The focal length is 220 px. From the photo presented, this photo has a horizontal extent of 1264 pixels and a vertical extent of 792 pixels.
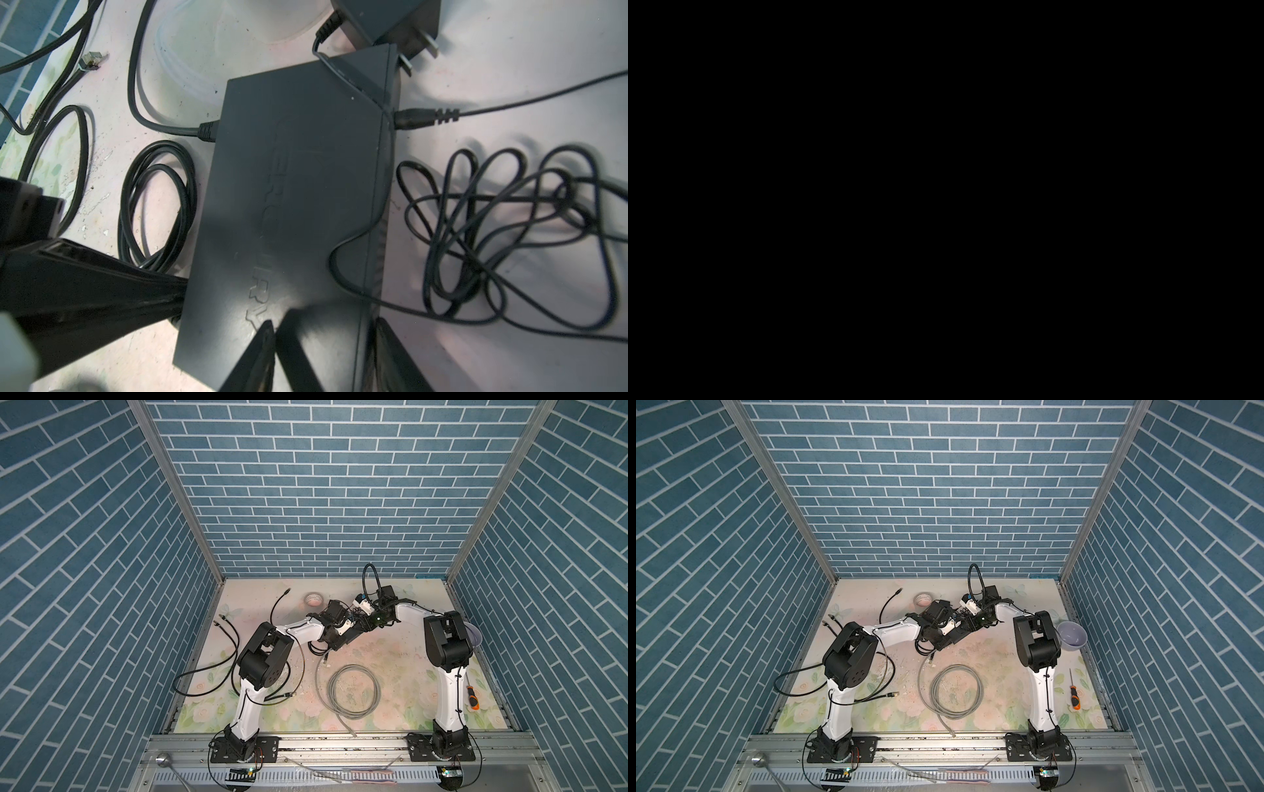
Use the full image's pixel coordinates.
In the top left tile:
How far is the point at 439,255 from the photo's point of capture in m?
0.093

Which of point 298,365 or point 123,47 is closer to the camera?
point 298,365

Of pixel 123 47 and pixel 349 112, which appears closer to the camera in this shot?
pixel 349 112

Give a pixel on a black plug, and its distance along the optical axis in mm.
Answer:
(208,131), 155 mm

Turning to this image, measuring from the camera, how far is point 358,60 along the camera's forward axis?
0.098 meters

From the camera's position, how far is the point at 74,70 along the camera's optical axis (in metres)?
0.324

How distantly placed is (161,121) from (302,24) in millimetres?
155

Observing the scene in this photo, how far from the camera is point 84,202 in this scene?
25.0 centimetres

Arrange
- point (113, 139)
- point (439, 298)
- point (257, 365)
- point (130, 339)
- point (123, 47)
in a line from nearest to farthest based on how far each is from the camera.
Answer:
point (257, 365), point (439, 298), point (130, 339), point (113, 139), point (123, 47)

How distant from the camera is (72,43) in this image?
0.348 m

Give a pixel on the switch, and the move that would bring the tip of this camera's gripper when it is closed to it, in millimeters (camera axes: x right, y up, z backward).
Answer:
[289,203], offset (-13, 51, -6)

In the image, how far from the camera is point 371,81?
93mm

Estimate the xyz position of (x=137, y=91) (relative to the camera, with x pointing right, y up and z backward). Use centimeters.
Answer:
(-19.4, 11.4, -23.6)

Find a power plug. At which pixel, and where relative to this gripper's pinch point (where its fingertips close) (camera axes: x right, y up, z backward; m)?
(417, 116), offset (0.043, 0.085, 0.001)

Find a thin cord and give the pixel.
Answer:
(333,268)

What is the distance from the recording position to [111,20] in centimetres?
29.4

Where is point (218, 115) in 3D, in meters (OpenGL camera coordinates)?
(-0.080, 0.066, -0.175)

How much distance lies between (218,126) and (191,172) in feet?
0.145

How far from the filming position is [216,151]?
0.129 meters

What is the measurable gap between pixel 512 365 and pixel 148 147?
0.861ft

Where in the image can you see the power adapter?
(383,20)

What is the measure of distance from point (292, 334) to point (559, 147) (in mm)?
123
